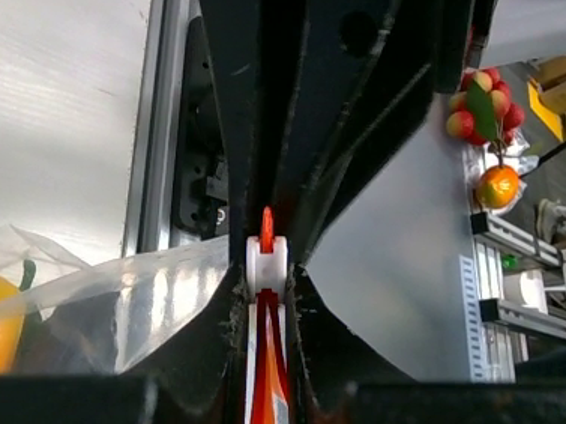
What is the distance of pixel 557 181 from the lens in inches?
146.91

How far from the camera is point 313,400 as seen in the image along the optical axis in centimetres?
7.1

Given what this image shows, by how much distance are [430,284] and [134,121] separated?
0.417m

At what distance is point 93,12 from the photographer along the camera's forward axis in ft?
1.480

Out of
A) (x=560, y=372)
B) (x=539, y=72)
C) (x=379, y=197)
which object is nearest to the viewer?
(x=379, y=197)

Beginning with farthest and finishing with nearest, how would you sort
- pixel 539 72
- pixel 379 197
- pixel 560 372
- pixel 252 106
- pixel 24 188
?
1. pixel 539 72
2. pixel 560 372
3. pixel 379 197
4. pixel 24 188
5. pixel 252 106

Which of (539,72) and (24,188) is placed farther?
(539,72)

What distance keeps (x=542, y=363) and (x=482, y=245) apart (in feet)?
1.002

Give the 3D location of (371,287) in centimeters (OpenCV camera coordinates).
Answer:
(9.3, 7.9, 61.8)

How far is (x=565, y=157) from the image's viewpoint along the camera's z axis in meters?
3.967

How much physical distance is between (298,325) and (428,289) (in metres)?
0.625

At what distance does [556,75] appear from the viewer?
157.71 inches

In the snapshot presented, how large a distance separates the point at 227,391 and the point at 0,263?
313mm

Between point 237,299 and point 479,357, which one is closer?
point 237,299

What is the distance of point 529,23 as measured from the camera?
0.371m

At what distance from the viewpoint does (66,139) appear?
408mm

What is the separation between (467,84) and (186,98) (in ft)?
1.687

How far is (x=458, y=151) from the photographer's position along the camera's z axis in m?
0.854

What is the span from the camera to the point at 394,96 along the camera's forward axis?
0.152 metres

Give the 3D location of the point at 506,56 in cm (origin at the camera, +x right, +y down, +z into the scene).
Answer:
(14.8, -10.3, 38.7)

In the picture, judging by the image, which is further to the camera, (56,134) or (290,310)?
(56,134)

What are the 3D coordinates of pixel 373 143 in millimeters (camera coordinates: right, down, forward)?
(25, -19, 165)

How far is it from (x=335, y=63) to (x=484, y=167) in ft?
2.733
